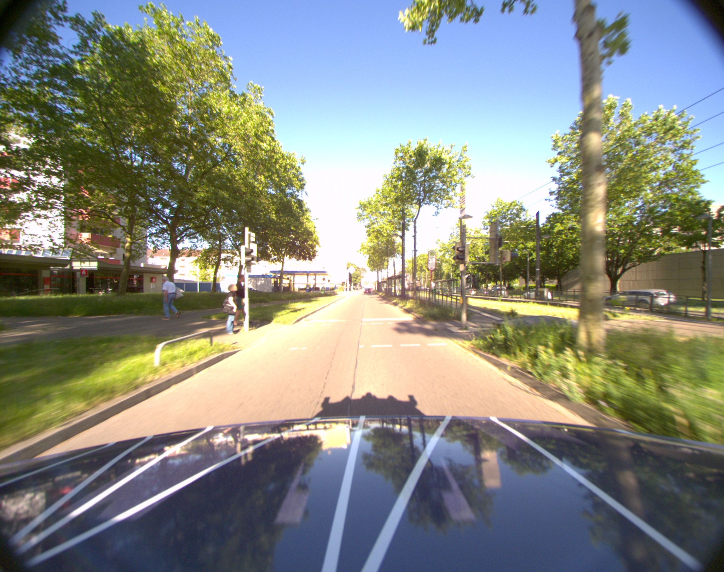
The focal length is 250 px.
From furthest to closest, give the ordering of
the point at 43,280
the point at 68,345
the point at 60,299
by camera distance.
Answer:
the point at 43,280
the point at 60,299
the point at 68,345

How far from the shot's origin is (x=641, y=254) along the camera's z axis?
101ft

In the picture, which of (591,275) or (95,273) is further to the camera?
(95,273)

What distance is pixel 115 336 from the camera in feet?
24.8

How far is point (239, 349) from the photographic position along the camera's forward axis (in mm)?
7035

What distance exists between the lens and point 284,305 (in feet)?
59.6

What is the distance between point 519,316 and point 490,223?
20.0 meters

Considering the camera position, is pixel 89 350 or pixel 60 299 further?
pixel 60 299

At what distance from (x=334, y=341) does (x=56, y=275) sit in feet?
127

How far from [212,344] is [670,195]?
40558mm

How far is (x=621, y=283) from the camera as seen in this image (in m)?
38.6

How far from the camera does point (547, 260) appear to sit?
36.9 metres

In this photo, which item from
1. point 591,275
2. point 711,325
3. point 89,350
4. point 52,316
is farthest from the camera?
point 52,316

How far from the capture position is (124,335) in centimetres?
774

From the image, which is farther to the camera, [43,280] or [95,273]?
[95,273]

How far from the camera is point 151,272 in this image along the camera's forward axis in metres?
35.9

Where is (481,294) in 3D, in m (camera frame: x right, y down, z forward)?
(15.34, 0.72, 33.00)

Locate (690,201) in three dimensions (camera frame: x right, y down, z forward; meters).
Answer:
(30.32, -8.07, 23.59)

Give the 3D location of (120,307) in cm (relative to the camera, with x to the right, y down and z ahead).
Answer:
(-1242, 95, 1300)

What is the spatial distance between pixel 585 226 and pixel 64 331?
1390cm

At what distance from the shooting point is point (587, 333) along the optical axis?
377cm

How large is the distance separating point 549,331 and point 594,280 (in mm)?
2060

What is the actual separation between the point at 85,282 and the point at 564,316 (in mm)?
44321
